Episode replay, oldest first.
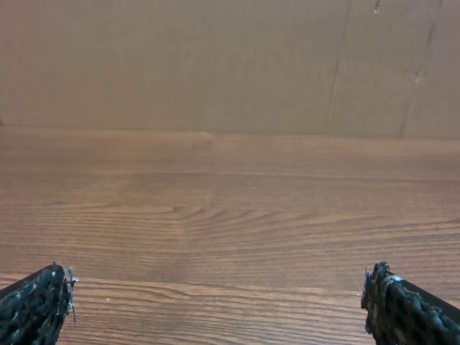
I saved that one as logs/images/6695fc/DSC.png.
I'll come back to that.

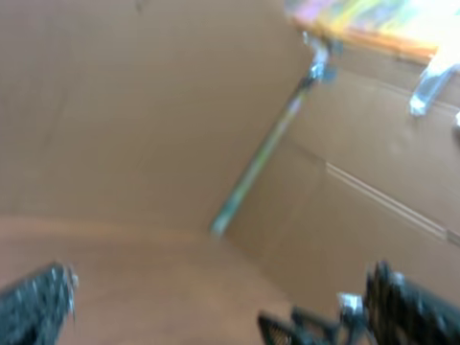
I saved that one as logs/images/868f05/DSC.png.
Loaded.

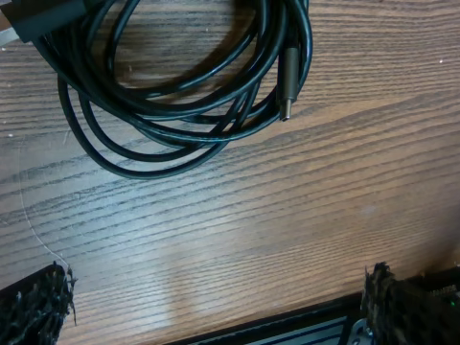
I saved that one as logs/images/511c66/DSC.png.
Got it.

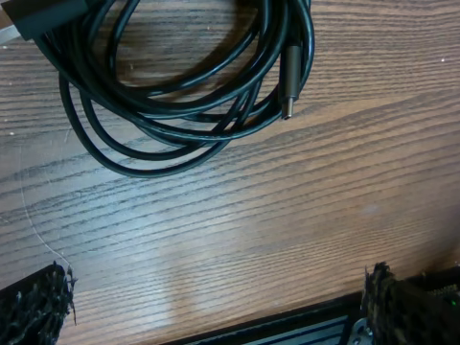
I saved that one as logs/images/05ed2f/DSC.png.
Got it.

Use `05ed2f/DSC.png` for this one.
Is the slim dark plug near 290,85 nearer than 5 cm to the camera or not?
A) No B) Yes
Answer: A)
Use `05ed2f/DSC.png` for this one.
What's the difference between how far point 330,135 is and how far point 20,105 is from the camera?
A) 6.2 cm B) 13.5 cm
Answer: A)
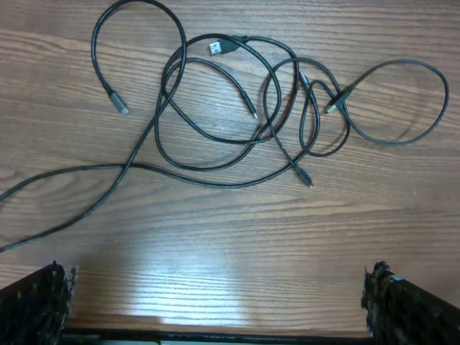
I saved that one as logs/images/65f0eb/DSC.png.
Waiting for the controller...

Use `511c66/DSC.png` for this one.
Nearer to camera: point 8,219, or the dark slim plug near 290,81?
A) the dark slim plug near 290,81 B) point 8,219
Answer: A)
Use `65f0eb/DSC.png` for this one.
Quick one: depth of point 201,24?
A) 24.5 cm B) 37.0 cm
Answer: B)
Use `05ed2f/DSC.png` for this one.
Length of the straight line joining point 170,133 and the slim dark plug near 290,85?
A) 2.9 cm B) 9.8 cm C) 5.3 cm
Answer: C)
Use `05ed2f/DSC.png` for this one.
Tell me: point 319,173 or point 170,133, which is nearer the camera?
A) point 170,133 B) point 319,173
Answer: A)
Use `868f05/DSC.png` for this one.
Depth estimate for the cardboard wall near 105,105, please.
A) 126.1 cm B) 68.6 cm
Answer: B)
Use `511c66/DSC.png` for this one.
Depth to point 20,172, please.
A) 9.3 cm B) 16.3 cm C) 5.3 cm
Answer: B)
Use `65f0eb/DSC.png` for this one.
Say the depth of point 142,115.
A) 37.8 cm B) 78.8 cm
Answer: A)
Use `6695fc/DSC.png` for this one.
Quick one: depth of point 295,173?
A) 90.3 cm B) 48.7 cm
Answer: B)
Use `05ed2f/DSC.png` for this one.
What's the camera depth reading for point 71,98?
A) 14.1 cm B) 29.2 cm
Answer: A)
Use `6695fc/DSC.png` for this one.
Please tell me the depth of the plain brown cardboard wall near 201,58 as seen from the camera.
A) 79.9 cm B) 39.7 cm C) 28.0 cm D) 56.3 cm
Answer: D)
